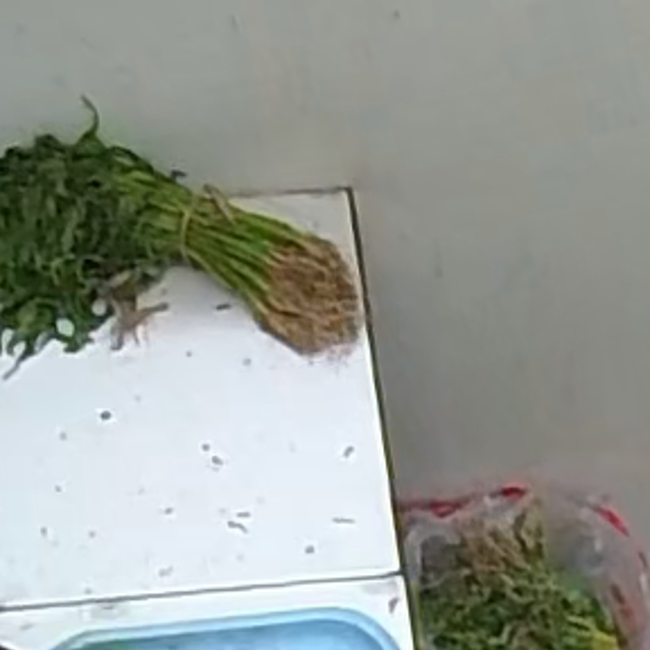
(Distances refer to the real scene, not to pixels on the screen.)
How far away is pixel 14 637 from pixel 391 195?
399 millimetres

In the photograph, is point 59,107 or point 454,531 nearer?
point 59,107

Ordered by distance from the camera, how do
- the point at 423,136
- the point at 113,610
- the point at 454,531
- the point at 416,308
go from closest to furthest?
1. the point at 113,610
2. the point at 423,136
3. the point at 416,308
4. the point at 454,531

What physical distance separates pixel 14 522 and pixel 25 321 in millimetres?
138

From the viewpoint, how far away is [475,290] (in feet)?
3.258

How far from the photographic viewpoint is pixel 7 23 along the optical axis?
2.458 ft

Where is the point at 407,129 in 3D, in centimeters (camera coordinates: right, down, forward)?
(5.6, -13.4, 86.3)

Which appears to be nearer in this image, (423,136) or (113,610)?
(113,610)

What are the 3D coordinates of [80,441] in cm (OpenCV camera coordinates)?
(-14.9, 7.1, 78.1)

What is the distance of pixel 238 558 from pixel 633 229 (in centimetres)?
41.4

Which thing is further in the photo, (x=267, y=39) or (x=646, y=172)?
(x=646, y=172)

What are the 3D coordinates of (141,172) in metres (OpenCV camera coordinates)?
(-0.122, -0.101, 0.838)

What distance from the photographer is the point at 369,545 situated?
2.447ft

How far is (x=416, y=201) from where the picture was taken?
91.7 cm

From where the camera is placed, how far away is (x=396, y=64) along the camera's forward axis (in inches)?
32.09

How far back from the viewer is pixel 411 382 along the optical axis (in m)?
1.097

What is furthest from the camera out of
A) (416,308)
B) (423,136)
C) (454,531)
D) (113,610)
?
(454,531)

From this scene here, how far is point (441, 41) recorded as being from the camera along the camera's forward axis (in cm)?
80.3

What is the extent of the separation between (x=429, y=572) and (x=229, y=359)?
44.6 cm

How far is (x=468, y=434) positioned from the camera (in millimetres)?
1183

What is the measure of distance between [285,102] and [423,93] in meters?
0.092

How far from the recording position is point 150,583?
0.730 metres

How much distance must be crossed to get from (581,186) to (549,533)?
0.421m
